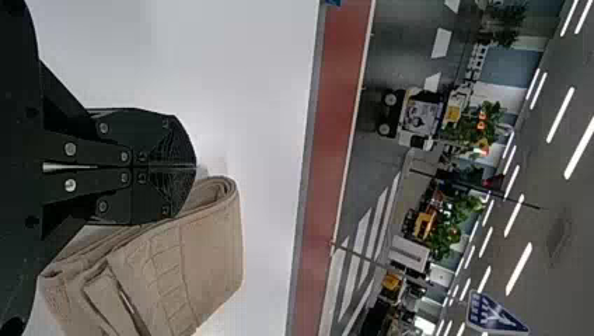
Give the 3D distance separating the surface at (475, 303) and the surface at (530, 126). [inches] About 369.7 inches.
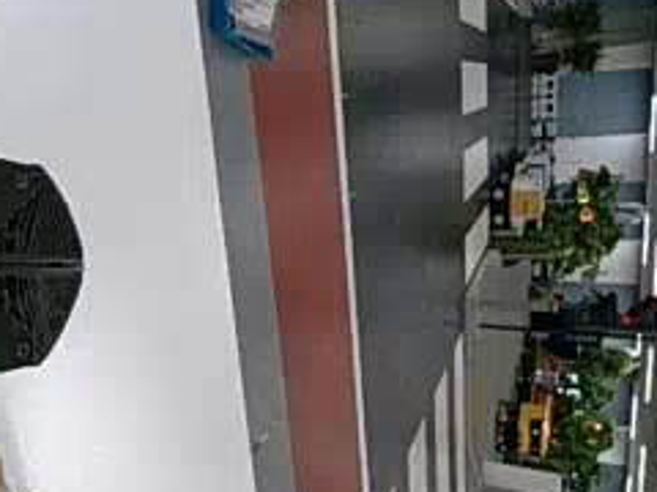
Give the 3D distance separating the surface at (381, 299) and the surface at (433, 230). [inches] About 64.7 inches.
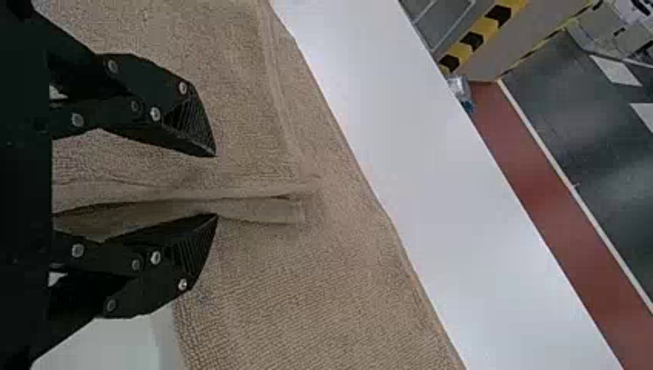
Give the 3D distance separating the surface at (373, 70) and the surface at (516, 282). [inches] About 10.7 inches.
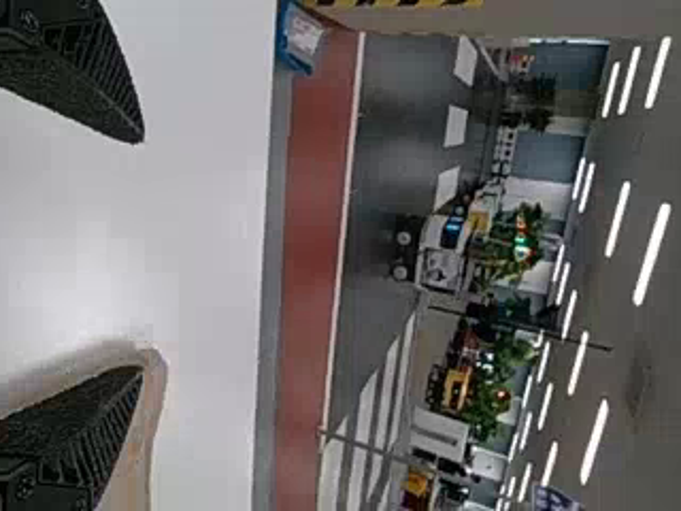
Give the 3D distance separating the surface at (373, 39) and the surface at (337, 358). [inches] About 95.2 inches.
